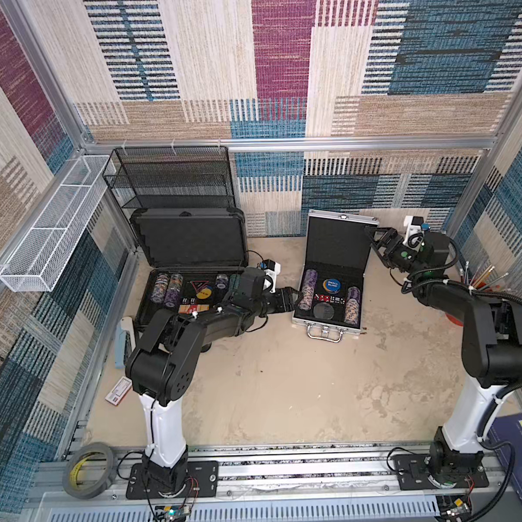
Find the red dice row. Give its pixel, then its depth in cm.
(318, 296), 104.1 cm
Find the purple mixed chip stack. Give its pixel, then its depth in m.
(172, 296), 1.021 m
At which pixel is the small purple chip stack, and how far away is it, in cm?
(221, 282), 105.8 cm
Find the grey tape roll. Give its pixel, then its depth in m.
(106, 450), 0.771 m
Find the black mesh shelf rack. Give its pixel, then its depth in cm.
(152, 177), 105.5 cm
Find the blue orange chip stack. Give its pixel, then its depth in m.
(157, 296), 1.022 m
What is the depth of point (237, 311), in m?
0.737
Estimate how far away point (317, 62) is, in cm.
80.5
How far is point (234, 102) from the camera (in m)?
0.875
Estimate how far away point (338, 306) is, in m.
1.030
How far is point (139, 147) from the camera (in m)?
0.940
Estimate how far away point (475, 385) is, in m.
0.561
